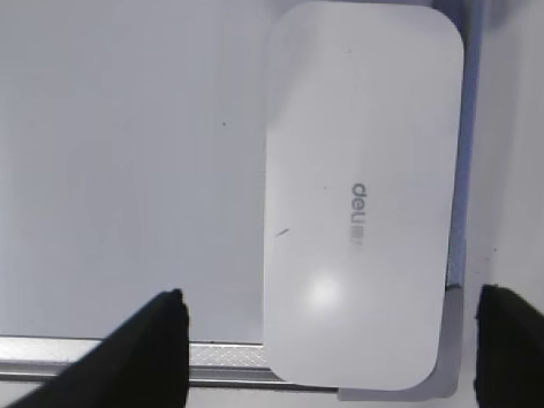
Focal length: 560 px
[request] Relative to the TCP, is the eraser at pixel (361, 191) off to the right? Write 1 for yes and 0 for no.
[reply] 1
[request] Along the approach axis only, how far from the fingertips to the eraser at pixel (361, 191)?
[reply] 0.065 m in the pointing direction.
